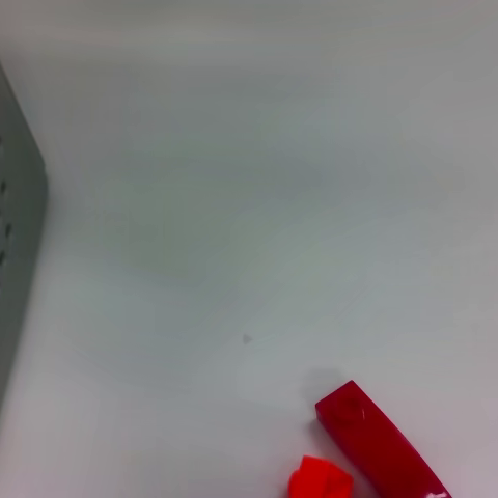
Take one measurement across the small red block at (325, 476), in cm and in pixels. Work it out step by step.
Actual size ≈ 1.8 cm
Edge pixels: (291, 476), (351, 476)
Size in the image = 351 − 291 = 60 px
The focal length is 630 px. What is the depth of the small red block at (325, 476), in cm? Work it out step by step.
Distance = focal length × actual size / size in the image = 630 × 1.8 / 60 = 18.9 cm
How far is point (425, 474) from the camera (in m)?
0.183
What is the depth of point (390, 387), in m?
0.210
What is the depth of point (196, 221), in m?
0.247
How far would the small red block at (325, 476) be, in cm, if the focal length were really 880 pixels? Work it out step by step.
Distance = focal length × actual size / size in the image = 880 × 1.8 / 60 = 26.4 cm
